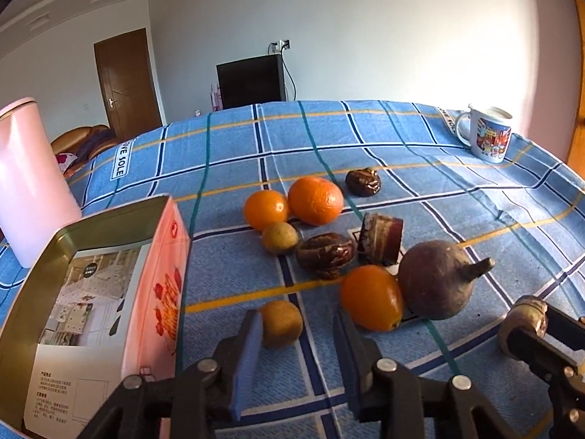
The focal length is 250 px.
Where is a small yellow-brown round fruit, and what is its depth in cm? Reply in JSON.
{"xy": [282, 318], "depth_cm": 13.0}
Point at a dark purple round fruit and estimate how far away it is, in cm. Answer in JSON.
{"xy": [437, 275], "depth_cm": 11.8}
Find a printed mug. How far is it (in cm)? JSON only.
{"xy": [490, 130], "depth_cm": 30.9}
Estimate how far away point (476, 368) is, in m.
0.112
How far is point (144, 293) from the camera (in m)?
0.117
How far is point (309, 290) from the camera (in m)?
0.166
